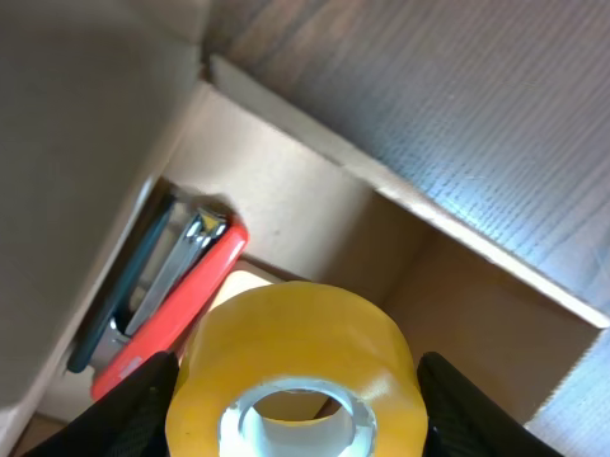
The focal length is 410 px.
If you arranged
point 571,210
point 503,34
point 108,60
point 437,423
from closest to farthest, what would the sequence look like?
point 437,423, point 108,60, point 503,34, point 571,210

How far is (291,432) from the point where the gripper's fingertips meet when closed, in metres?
0.015

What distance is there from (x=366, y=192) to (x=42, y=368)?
17.6 cm

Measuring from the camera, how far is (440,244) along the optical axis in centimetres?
20.1

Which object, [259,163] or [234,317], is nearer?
[234,317]

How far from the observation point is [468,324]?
0.539 feet

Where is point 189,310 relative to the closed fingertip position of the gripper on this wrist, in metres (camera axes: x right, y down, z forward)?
(-0.046, 0.002, 0.082)

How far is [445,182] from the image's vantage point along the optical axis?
0.678ft

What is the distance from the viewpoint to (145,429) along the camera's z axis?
0.074 m

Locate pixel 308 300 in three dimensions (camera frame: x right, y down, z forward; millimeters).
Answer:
(1, 14, 83)

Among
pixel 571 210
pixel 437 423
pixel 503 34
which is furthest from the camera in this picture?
pixel 571 210

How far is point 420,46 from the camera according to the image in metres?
0.182

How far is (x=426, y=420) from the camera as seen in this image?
8.3 cm

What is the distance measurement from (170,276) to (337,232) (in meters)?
0.079

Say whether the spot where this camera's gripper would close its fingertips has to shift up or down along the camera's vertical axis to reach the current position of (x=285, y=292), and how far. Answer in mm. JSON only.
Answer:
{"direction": "up", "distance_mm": 21}

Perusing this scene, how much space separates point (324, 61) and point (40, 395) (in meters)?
0.208

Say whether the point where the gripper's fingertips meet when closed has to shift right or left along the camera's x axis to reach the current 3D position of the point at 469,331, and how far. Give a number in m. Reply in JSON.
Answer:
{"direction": "right", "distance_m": 0.068}

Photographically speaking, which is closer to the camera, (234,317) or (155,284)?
(234,317)

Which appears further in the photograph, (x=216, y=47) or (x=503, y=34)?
(x=503, y=34)

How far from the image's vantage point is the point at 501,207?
21.9 cm

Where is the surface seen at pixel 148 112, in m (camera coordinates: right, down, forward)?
(-0.064, -0.048, 0.167)

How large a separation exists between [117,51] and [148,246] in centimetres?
7.8

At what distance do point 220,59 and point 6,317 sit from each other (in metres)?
0.150

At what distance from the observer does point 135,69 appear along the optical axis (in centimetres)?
16.1

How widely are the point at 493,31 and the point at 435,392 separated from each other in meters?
0.173

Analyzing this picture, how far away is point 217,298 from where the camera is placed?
186mm

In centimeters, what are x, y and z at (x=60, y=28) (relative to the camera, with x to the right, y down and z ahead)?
(-9.2, -7.5, 15.1)
